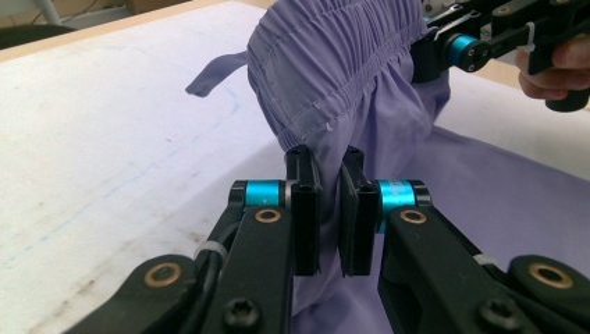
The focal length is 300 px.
From where this photo was taken, how far away is pixel (x=579, y=181), in millimeters? approximately 211 mm
Of pixel (x=56, y=198) and pixel (x=63, y=138), which lies nearer to the camera? pixel (x=56, y=198)
is the camera less than 39 mm away from pixel (x=356, y=241)
Answer yes or no. no
